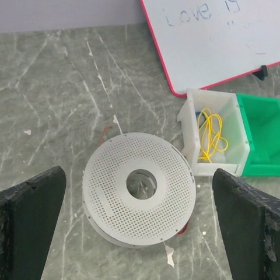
- gripper advance to level with the spool seen at (139, 187) (millimetres): 165
